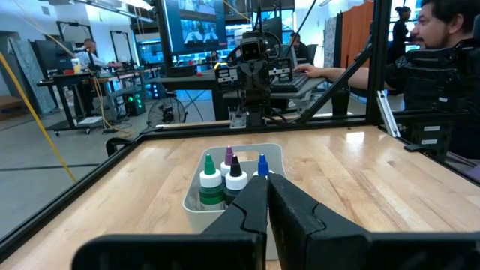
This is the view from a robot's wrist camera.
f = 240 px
### Does the bottle at pixel column 212, row 198 appear on the right-hand side relative to the gripper? Write 1 for yes and 0 for no.
0

### For the gripper to line up with the bottle at pixel column 212, row 198, what vertical move in the tool frame is needed?
Jog 123 mm down.

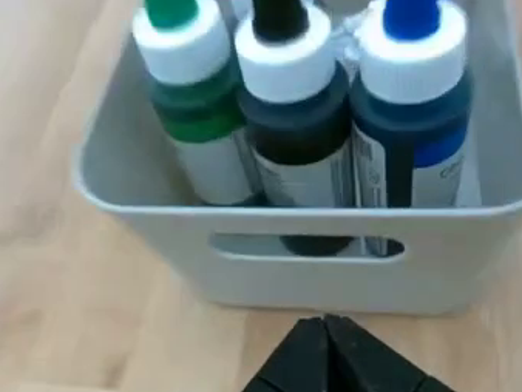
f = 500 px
### Does the bottle at pixel column 411, row 91 appear on the right-hand side relative to the gripper? Write 1 for yes and 0 for no.
1

### For the gripper to line up with the bottle at pixel column 411, row 91, what vertical move in the tool frame is needed?
Jog 48 mm up.

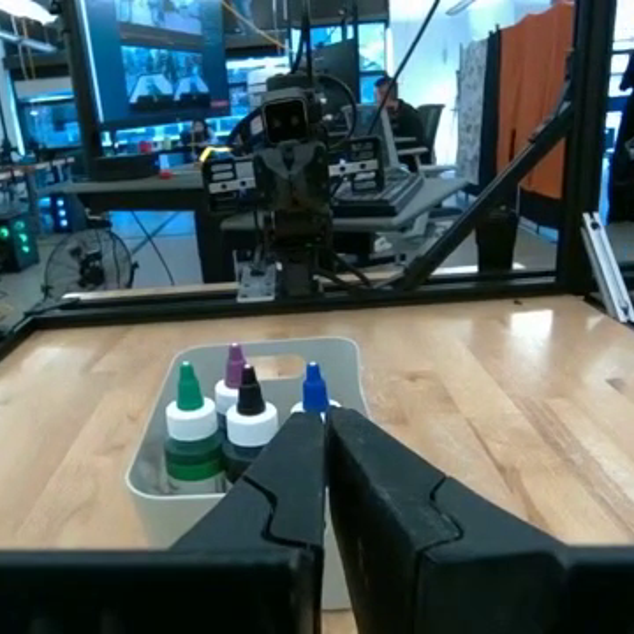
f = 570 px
### Does the bottle at pixel column 192, row 449 appear on the right-hand side relative to the gripper? Write 1 for yes and 0 for no.
0

### For the gripper to line up with the bottle at pixel column 192, row 449, what vertical move in the tool frame is needed?
Jog 115 mm down.

